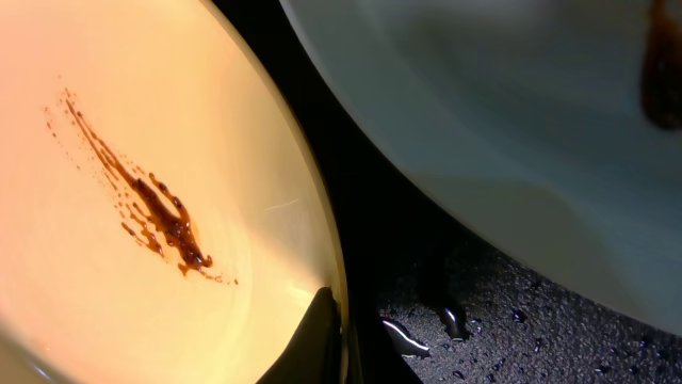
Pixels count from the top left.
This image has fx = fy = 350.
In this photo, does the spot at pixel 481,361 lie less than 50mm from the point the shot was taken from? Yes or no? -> No
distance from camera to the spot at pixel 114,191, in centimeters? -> 10.3cm
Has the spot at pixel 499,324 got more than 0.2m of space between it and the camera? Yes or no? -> No
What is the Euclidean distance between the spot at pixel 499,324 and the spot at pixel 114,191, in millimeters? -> 115mm
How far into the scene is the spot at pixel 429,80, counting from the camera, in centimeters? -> 7.0cm
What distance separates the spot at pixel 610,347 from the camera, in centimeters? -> 8.1cm
